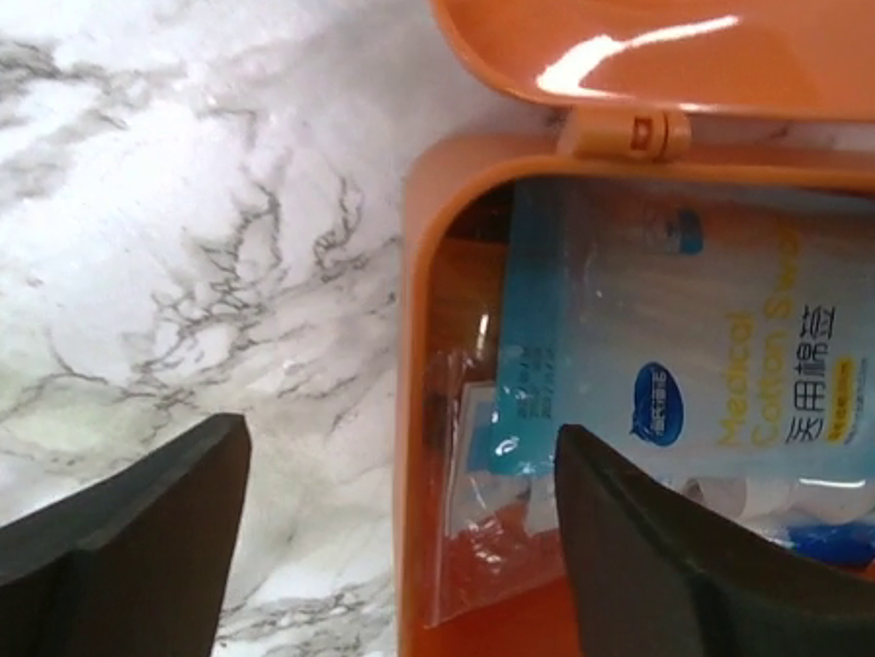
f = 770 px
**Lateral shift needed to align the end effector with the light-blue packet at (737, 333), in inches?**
Estimate: 3.8 in to the right.

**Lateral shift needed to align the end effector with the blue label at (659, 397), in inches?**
Estimate: 2.9 in to the right.

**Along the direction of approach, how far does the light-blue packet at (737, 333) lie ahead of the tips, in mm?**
About 64 mm along the axis.

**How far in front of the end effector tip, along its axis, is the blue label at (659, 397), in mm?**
Approximately 50 mm.

